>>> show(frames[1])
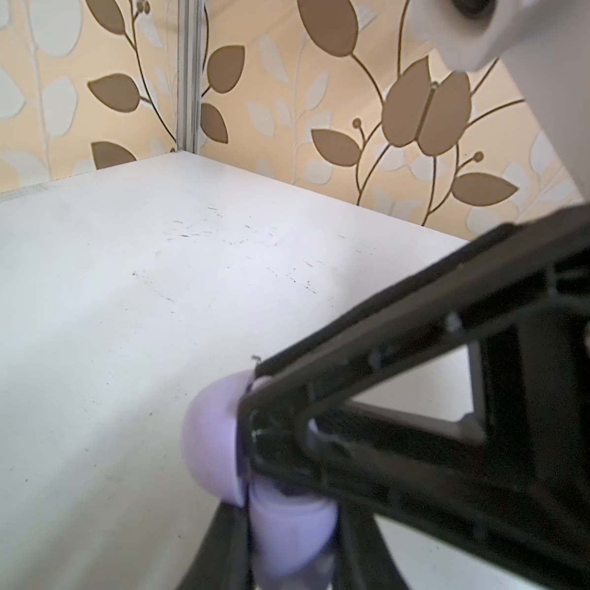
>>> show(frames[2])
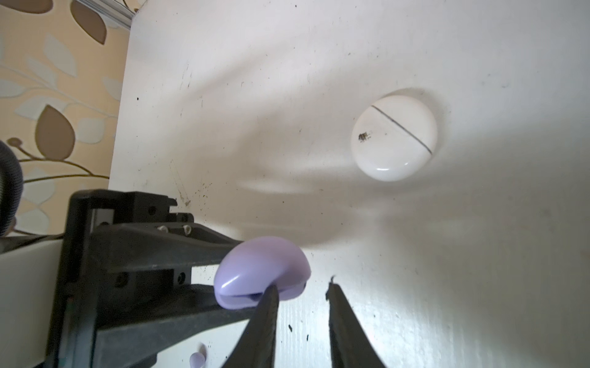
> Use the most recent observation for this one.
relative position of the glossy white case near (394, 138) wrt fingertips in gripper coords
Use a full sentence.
In the tool frame, the glossy white case near (394, 138) is offset from the fingertips by 2.1 in to the right, 2.1 in up and 2.1 in forward.
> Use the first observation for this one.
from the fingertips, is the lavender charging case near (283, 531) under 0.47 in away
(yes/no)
no
